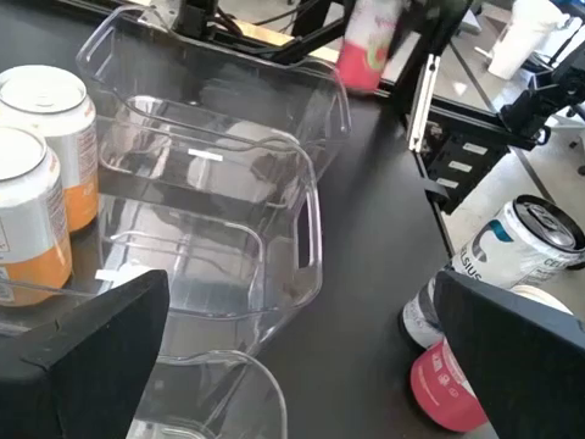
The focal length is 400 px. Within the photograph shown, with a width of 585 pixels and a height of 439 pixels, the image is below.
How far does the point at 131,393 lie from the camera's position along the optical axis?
0.268 ft

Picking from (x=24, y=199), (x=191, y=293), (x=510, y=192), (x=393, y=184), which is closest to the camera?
(x=24, y=199)

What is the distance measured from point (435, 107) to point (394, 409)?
0.56m

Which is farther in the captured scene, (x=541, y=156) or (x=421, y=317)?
(x=541, y=156)

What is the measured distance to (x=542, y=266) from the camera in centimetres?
27.6

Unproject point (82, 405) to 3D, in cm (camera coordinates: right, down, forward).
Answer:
(-3.5, 3.1, 6.3)

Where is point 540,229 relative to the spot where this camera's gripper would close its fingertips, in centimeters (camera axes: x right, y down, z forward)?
(16.5, -1.3, 16.7)

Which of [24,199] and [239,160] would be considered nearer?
[24,199]

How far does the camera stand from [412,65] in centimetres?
67.6

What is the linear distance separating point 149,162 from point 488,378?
414mm

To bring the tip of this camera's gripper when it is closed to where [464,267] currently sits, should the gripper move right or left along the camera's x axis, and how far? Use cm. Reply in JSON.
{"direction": "right", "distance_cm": 12.9}

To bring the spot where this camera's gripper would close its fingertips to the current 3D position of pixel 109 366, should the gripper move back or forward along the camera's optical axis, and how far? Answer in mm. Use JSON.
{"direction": "back", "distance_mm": 38}

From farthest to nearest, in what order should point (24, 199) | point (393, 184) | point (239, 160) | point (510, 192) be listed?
point (510, 192) → point (393, 184) → point (239, 160) → point (24, 199)

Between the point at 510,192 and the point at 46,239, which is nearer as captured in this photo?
the point at 46,239

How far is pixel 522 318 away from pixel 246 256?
334 mm

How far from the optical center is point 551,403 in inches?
2.85

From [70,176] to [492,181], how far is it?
8.660 ft

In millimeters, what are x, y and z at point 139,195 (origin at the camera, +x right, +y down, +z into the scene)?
(-160, -25, 403)

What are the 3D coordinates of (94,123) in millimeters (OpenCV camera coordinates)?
(-149, -72, 289)

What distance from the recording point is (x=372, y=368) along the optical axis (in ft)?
1.19

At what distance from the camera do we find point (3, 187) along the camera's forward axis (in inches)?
8.18

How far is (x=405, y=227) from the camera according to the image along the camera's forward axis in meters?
0.53

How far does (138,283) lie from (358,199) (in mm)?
463

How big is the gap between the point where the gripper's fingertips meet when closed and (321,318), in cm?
28.4

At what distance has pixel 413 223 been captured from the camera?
540mm

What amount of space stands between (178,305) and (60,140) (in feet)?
0.53

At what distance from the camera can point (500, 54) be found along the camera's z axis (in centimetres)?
367.8
